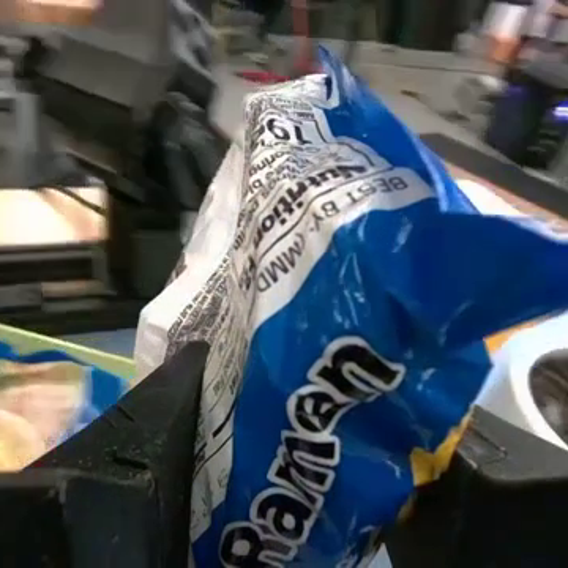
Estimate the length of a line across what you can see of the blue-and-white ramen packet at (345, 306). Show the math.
Physical span: about 6.3 cm
Edge pixels: (191, 515), (445, 171)
Span in pixels = sqrt((445 - 191)^2 + (515 - 171)^2) = 428 px
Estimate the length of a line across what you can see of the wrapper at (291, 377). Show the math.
Physical span: about 6.3 cm
Edge pixels: (191, 513), (446, 171)
Span in pixels = sqrt((446 - 191)^2 + (513 - 171)^2) = 427 px
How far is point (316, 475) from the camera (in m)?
0.067
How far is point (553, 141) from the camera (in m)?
3.021
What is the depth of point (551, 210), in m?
2.648
